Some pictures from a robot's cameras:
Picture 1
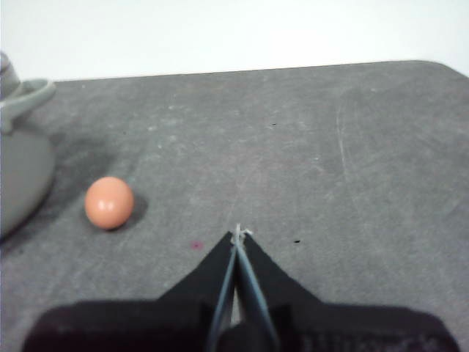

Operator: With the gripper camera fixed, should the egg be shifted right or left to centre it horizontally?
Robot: right
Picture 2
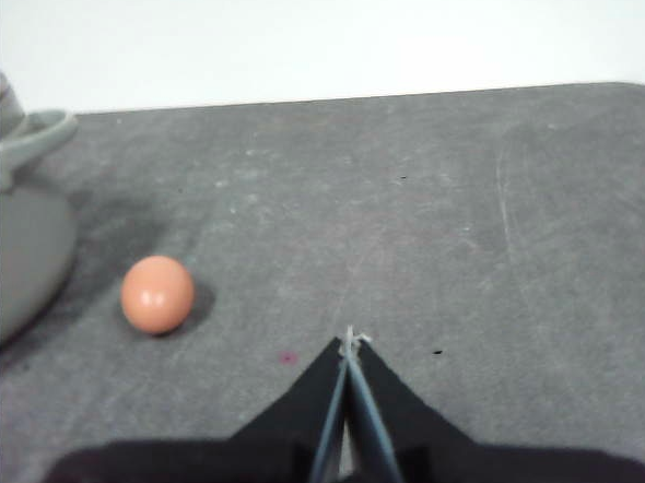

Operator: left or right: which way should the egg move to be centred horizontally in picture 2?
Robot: right
